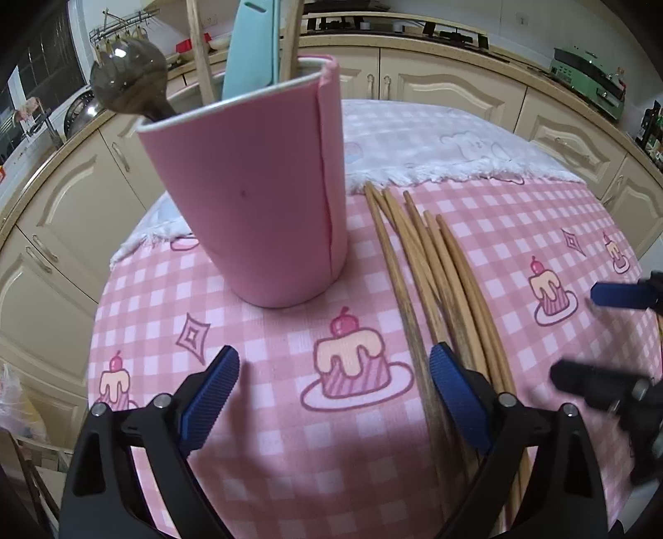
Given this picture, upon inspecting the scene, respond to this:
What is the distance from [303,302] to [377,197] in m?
0.094

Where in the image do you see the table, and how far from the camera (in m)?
[257, 456], 0.095 m

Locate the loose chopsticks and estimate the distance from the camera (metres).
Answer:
(439, 270), 0.140 metres

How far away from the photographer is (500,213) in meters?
0.169

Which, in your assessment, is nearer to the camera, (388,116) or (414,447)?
(414,447)

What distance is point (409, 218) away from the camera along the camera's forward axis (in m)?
0.167

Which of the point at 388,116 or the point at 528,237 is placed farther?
the point at 388,116

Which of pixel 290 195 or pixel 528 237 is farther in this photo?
pixel 528 237

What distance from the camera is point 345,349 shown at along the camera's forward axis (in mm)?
123

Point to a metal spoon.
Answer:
(129, 81)

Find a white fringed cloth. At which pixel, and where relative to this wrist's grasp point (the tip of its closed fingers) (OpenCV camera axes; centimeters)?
[448, 145], offset (11.6, -16.9, 8.6)

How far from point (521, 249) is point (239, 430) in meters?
0.213

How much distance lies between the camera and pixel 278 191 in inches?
3.06

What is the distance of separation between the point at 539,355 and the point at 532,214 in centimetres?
12.8

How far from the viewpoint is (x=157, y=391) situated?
0.111m

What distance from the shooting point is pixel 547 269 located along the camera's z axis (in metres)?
0.139

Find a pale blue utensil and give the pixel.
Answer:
[249,46]

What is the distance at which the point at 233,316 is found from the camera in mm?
136

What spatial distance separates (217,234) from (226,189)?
2.5cm

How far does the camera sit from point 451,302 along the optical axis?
12.8 cm

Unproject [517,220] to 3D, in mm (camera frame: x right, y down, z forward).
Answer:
(149, -47, 165)

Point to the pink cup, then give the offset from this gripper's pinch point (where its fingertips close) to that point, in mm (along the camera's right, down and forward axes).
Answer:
(257, 195), offset (-24, -61, -54)

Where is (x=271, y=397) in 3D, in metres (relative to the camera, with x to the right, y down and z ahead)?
(-0.030, 0.058, 0.112)
